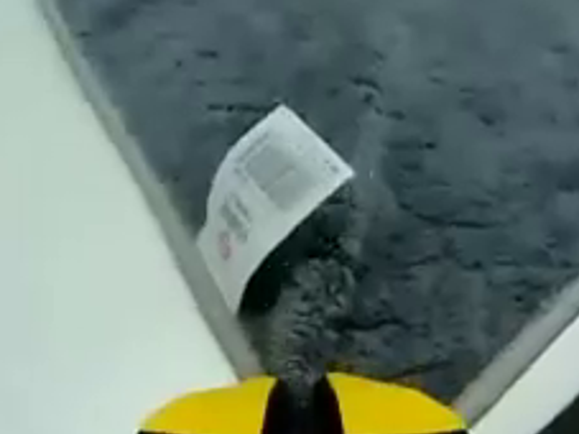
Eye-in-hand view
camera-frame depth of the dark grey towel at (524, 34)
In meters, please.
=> Around 0.225 meters.
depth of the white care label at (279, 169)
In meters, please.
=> Around 0.142 meters.
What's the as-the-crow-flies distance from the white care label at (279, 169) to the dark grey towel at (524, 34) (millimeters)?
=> Around 146 millimeters.
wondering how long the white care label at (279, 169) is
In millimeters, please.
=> Around 47 millimeters.
